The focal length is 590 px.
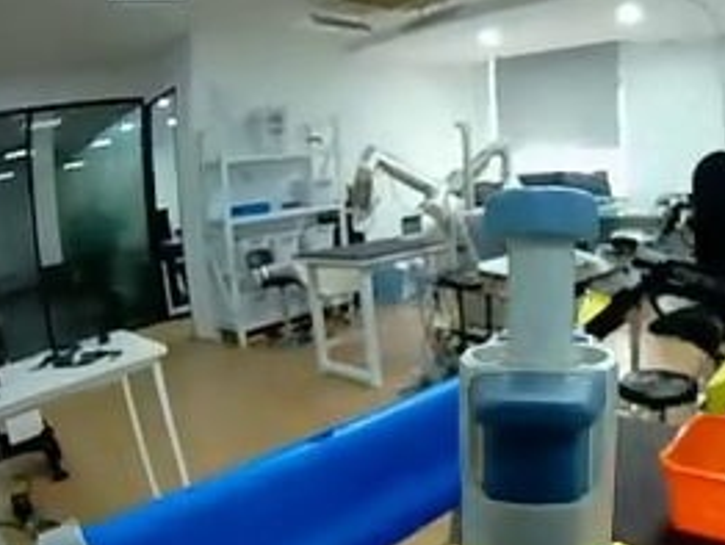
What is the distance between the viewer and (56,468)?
2.581m

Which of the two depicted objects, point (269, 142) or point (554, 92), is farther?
point (554, 92)

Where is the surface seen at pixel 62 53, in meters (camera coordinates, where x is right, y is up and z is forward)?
(-2.783, 1.924, 4.483)

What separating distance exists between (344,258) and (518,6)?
2.489m

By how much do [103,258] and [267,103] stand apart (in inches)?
87.78

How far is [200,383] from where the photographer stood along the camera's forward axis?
380.4 centimetres

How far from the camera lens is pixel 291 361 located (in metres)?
4.038

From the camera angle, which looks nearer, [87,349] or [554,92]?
[87,349]

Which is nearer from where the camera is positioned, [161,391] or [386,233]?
[161,391]

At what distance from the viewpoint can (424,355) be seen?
133.63 inches

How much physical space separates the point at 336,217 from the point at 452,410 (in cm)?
513.9

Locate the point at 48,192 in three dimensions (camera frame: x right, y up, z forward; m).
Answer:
(-3.147, 0.829, 5.162)

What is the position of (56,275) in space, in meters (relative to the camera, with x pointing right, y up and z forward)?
(-3.047, 0.050, 5.222)

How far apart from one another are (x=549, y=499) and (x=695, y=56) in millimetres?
5696

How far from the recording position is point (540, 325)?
0.290 ft

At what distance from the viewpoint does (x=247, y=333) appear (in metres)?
4.863

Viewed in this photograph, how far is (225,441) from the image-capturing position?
2.831 metres

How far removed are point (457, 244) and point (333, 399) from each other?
43.09 inches

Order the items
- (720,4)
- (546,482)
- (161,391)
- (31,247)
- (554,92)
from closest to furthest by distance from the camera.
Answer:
1. (546,482)
2. (161,391)
3. (720,4)
4. (31,247)
5. (554,92)

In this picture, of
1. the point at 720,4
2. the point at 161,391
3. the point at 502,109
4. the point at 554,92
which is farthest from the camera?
the point at 502,109

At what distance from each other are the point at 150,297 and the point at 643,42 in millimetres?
5502

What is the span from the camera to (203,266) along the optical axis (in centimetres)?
502.7

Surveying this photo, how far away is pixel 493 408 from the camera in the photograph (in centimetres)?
8.5
